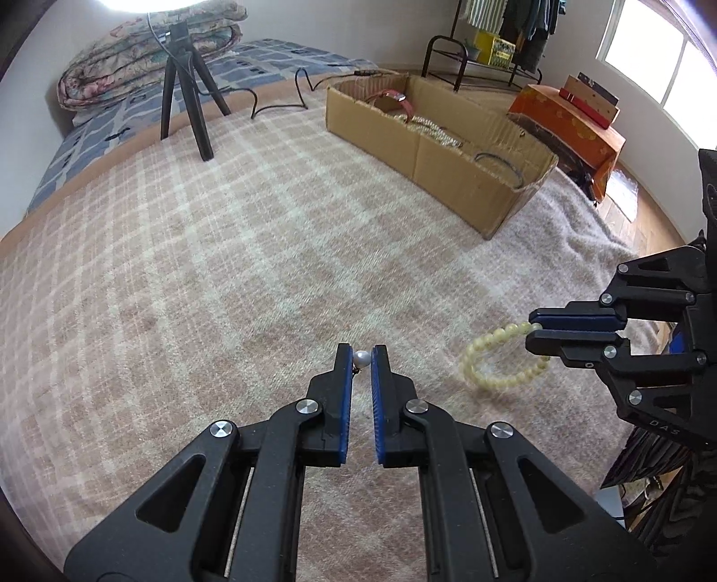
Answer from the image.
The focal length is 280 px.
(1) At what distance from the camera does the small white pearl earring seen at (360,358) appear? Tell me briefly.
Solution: About 4.7 inches.
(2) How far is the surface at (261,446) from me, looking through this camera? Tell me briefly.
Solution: Somewhere near 2.4 inches.
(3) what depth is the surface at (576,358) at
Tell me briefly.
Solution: Somewhere near 4.1 inches.
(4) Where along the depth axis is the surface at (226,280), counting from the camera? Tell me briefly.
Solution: Looks like 7.6 inches.
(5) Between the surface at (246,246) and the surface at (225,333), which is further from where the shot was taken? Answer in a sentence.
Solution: The surface at (246,246) lies farther out.
